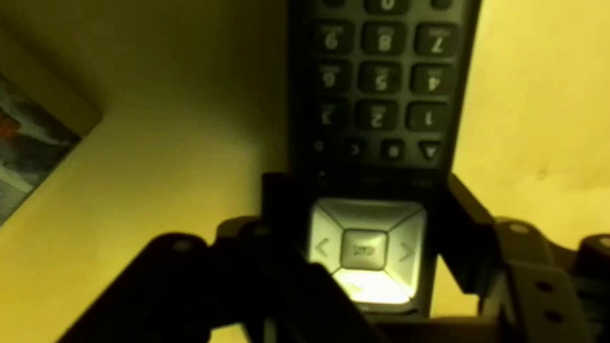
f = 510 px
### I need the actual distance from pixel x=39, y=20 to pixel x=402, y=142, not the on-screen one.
133 mm

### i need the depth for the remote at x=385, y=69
127 mm

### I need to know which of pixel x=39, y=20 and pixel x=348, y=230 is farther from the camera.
Pixel x=39, y=20

